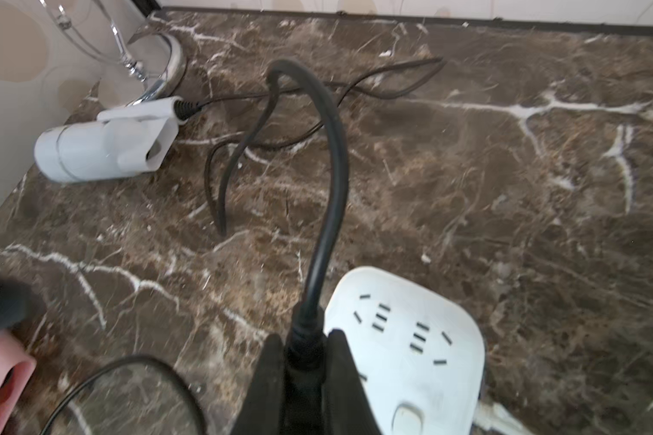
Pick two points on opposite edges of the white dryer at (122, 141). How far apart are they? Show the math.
Physical size: about 17.0 cm
Edges: (34, 161), (178, 129)
Size in pixels = sqrt((178 - 34)^2 + (161 - 129)^2) = 148 px
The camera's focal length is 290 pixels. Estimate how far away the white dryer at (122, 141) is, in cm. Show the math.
Depth = focal length * physical size / size in pixels = 290 * 17.0 / 148 = 33.3 cm
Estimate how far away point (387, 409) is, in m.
0.172
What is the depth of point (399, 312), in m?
0.191
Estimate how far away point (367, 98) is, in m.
0.309
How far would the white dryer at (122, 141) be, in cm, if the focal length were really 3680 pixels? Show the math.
Depth = focal length * physical size / size in pixels = 3680 * 17.0 / 148 = 422.7 cm
